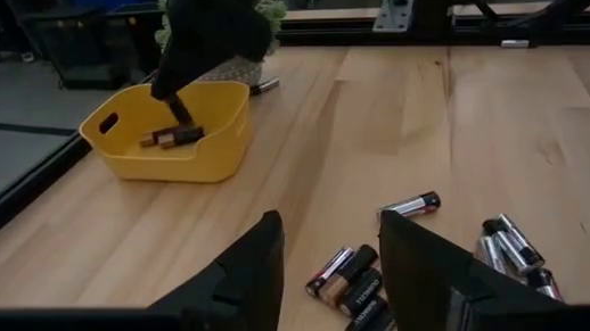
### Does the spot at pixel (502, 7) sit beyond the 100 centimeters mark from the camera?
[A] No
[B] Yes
[A] No

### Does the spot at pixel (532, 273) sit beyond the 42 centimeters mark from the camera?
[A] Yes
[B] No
[B] No

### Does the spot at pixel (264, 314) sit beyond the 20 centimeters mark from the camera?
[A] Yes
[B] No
[B] No

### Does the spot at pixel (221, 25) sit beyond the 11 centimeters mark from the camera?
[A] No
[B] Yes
[B] Yes

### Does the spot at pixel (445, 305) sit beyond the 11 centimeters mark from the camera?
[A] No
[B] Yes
[A] No

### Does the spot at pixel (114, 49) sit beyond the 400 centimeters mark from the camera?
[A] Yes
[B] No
[B] No

